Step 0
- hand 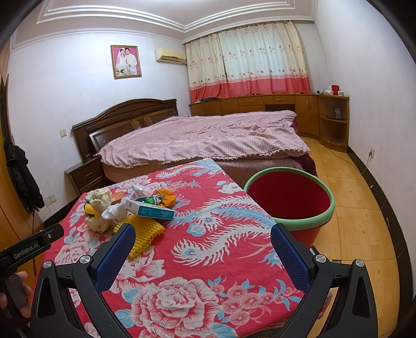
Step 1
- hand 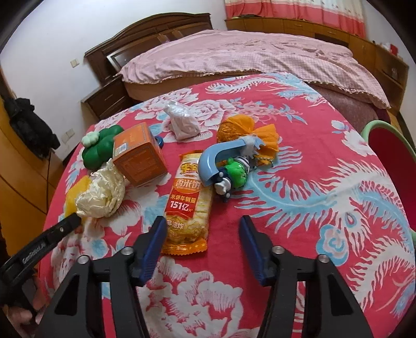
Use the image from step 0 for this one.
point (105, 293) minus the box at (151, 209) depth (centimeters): -10.4
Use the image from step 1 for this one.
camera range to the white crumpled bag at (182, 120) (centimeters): 18.9
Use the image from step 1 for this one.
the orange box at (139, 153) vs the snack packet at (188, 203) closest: snack packet
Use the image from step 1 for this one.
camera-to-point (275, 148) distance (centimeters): 14.6
